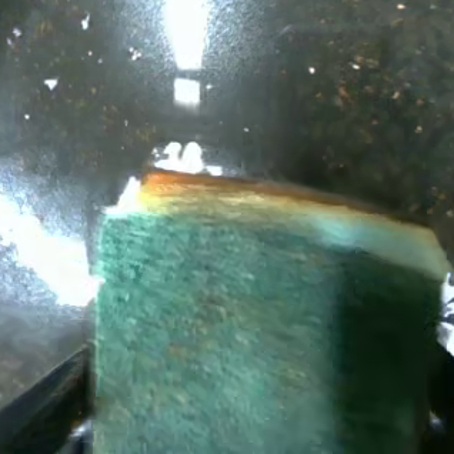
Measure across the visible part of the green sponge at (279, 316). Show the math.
Actual span ~ 5.5 cm
Opposite edges: (94, 309), (437, 322)
Span in the image = sqrt((437 - 94)**2 + (322 - 309)**2) = 343 px
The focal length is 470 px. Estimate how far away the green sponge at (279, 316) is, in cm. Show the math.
Depth = focal length * actual span / span in the image = 470 * 5.5 / 343 = 7.5 cm
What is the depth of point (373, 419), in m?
0.073
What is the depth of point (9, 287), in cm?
10.9
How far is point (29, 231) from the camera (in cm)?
10.5
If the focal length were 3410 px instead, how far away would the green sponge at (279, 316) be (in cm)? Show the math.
Depth = focal length * actual span / span in the image = 3410 * 5.5 / 343 = 54.7 cm
